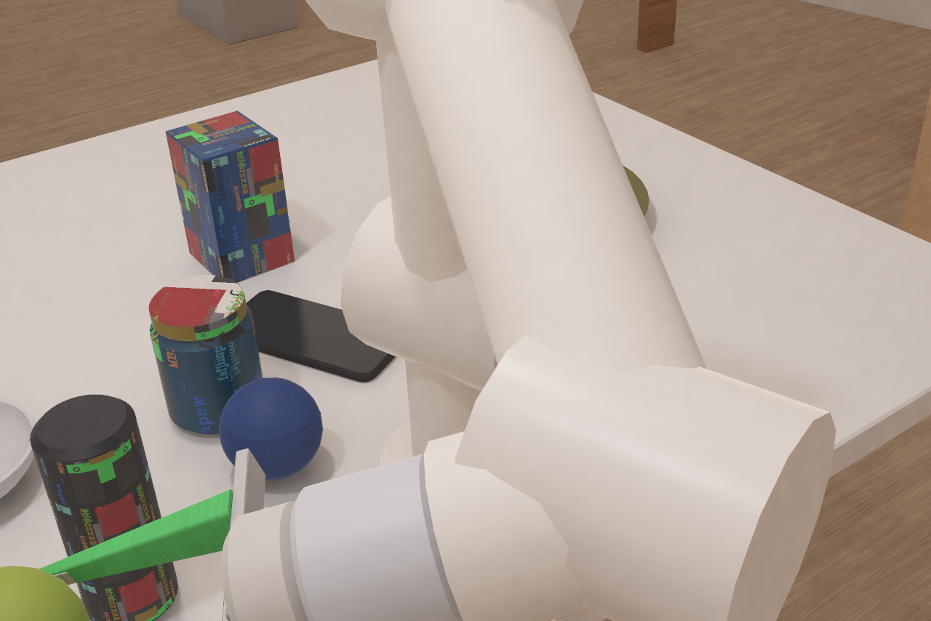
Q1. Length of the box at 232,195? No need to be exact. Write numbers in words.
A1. fourteen centimetres

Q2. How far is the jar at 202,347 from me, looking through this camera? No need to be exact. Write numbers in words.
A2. seventy-two centimetres

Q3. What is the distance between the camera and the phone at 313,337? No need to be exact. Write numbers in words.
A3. eighty-five centimetres

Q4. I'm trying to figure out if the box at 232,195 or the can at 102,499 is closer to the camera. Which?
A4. the can

